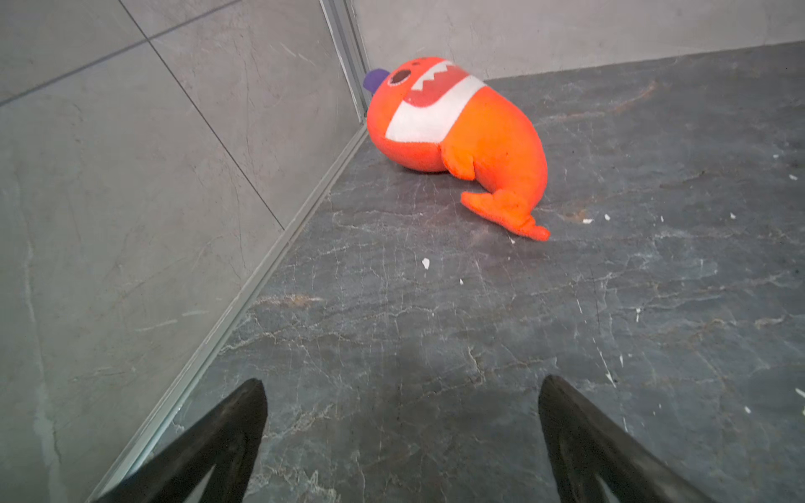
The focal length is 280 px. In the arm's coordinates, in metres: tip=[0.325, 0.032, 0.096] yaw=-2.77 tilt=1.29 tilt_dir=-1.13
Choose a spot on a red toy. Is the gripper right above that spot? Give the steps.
Red toy: at (440, 123)
Going straight down, the gripper lands at: (435, 458)
Gap right in the image: about 0.037 m
Gap up in the image: about 0.207 m
Image right, in the arm's axes = (cos(yaw), sin(yaw)) = (cos(-2.77), sin(-2.77)) = (-0.932, -0.363)
Image up, in the arm's axes = (-sin(yaw), cos(yaw)) = (0.363, -0.932)
Move = gap right * image right + gap up * image up = 0.037 * (-0.932, -0.363) + 0.207 * (0.363, -0.932) = (0.041, -0.206) m
New position = tip + move = (0.325, 0.032) + (0.041, -0.206) = (0.366, -0.174) m
Distance to move = sqrt(0.041^2 + (-0.206)^2) = 0.210 m
Lined up (within 0.02 m)? 0.210 >= 0.02, so no
